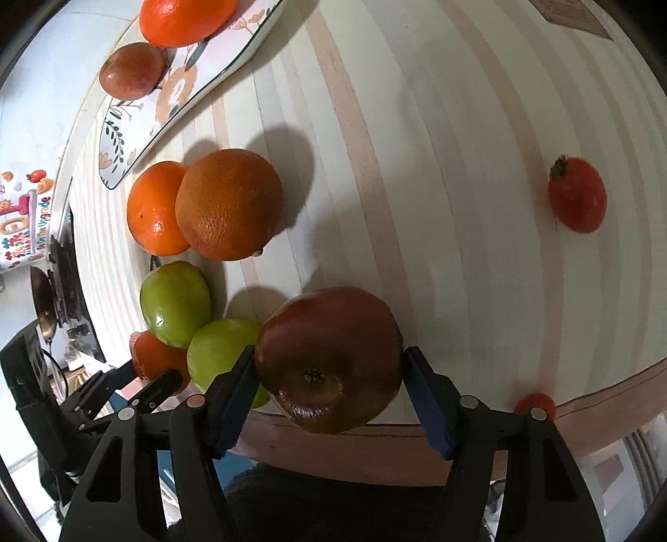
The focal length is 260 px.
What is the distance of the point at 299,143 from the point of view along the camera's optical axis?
0.400ft

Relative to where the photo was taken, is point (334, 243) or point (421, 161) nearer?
point (421, 161)

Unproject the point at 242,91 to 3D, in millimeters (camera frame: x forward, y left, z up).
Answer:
(126, 57, 124)

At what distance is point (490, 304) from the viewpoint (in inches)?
4.12

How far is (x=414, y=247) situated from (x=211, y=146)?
0.476 feet

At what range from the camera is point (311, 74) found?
0.355 feet

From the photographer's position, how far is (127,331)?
0.901 feet

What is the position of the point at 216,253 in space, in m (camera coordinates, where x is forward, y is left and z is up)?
(0.105, 0.051, 0.013)

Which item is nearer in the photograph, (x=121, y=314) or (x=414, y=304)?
(x=414, y=304)

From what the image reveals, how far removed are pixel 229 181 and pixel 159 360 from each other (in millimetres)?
165

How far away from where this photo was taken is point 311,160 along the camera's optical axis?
0.12 m

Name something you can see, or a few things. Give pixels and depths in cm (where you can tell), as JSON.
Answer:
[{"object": "stove", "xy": [62, 267]}, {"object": "dark red apple", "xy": [329, 358], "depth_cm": 8.3}]

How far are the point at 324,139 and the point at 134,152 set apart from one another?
205 mm

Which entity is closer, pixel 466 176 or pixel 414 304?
pixel 466 176

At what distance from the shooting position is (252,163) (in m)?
0.10

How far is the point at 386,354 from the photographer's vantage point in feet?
0.29

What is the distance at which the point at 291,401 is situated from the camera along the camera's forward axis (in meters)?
0.09

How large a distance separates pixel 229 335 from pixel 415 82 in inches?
6.49
